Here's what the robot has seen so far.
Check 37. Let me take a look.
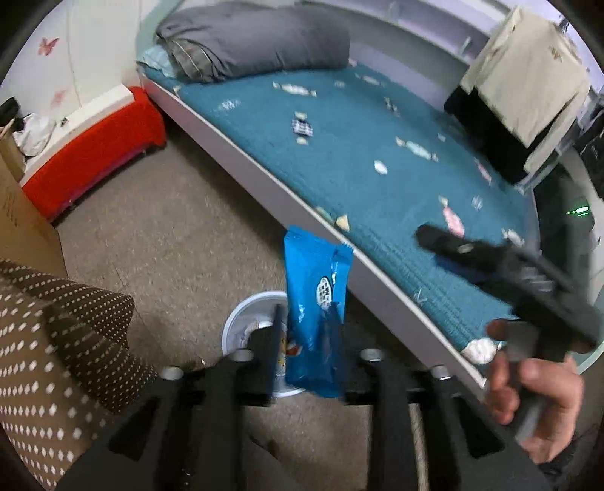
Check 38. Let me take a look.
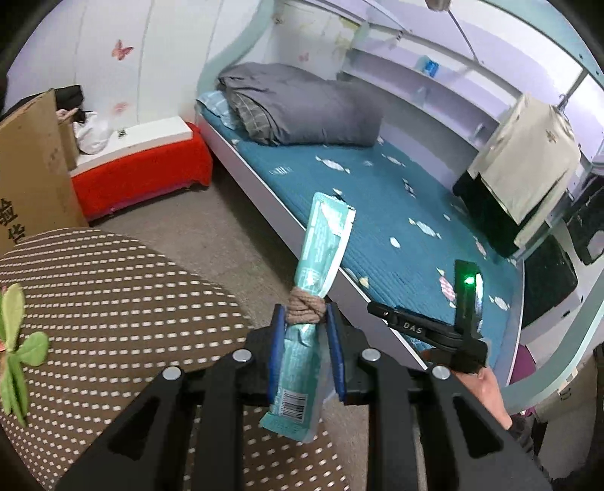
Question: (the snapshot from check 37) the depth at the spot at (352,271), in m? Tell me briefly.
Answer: Around 0.518 metres.

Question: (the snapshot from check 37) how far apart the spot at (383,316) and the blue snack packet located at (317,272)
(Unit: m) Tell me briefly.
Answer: roughly 0.472 metres

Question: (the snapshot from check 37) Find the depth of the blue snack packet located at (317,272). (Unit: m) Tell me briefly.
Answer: That's 0.128 metres.

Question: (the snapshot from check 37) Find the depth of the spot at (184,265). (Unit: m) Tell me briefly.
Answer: Looks like 0.785 metres.

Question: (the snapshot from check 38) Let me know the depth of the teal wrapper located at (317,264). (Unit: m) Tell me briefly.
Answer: It's roughly 0.133 metres from the lens.

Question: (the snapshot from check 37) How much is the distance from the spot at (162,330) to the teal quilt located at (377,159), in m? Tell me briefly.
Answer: Close to 0.880 metres.

